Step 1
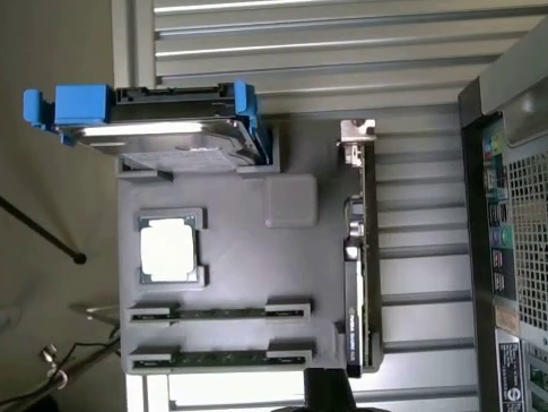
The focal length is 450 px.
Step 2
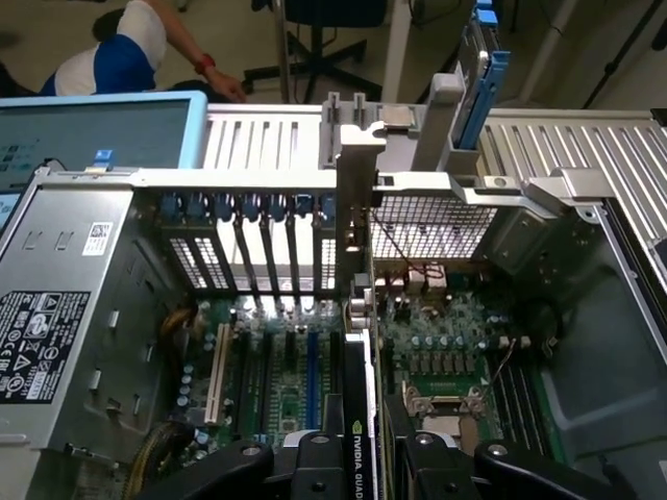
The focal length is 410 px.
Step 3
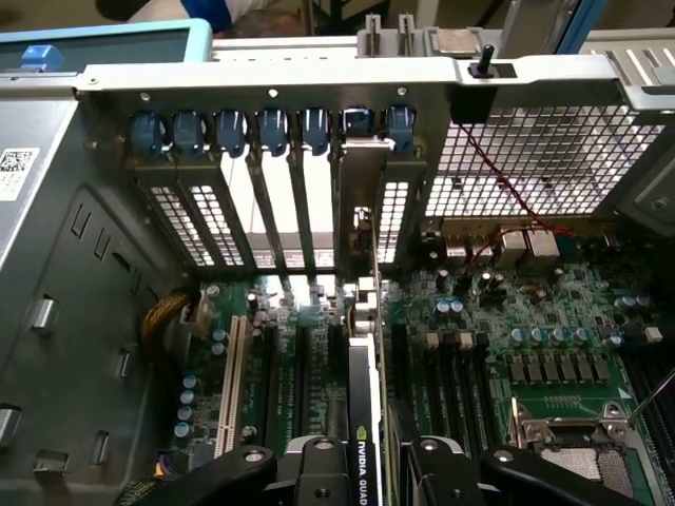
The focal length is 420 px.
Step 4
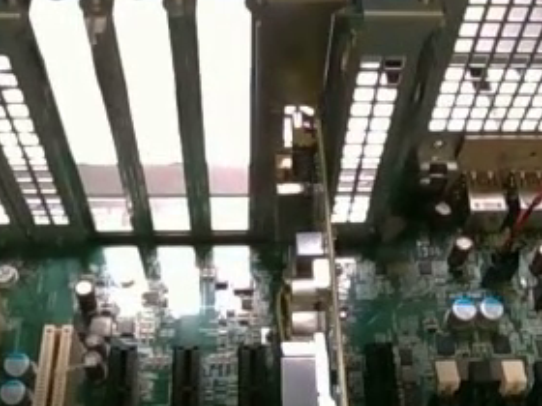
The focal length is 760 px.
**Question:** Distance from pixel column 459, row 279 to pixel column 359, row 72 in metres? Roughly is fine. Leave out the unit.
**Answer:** 0.10

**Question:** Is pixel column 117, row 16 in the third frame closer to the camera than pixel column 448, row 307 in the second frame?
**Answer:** No

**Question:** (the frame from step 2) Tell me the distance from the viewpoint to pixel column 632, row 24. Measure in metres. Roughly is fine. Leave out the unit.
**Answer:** 1.40

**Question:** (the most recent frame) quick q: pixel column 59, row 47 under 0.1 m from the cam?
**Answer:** No

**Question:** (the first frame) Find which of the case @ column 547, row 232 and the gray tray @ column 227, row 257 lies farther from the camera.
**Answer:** gray tray

